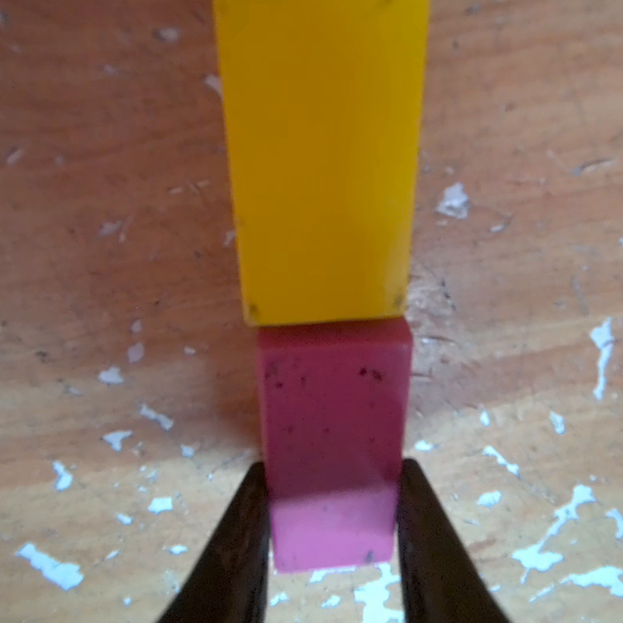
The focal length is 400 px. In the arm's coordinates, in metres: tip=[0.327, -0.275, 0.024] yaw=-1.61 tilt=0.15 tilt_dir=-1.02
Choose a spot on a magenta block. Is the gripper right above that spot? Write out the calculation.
Magenta block: pixel (333, 440)
Where the gripper would land: (333, 479)
Error right in the picture ~ -0.001 m
Error up in the picture ~ 0.021 m
Picture right, in the arm's axes = (cos(yaw), sin(yaw)) = (cos(-1.61), sin(-1.61)) = (-0.039, -0.999)
Picture up, in the arm's axes = (-sin(yaw), cos(yaw)) = (0.999, -0.039)
Move = error right * picture right + error up * picture up = -0.001 * (-0.039, -0.999) + 0.021 * (0.999, -0.039) = (0.021, 0.000) m
Goal = tip + move = (0.327, -0.275) + (0.021, 0.000) = (0.348, -0.275) m
Length of the move = sqrt(0.021**2 + 0.000**2) = 0.021 m
Lined up (within 0.02 m)? 0.021 >= 0.02, so no
